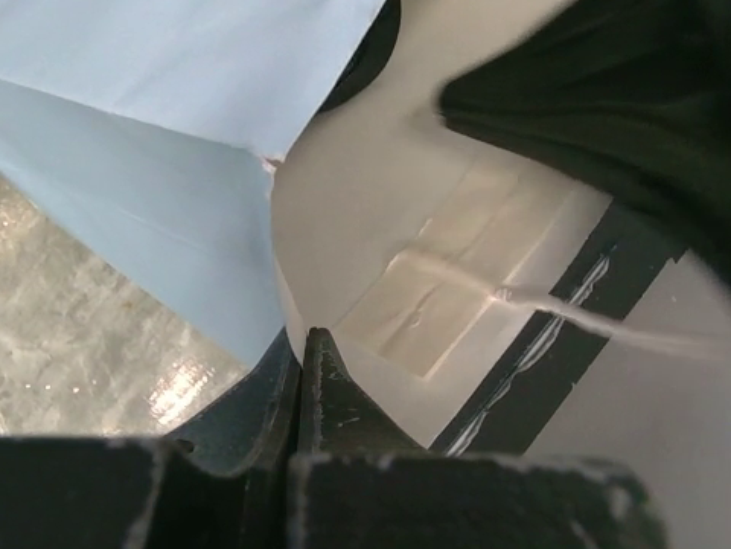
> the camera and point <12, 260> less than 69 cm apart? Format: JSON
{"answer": true}
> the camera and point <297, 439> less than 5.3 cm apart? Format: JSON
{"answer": false}
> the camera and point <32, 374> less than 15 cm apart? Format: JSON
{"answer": false}
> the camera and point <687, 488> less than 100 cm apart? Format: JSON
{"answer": true}
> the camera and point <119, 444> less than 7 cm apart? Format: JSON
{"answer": true}
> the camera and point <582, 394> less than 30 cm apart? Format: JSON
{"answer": false}
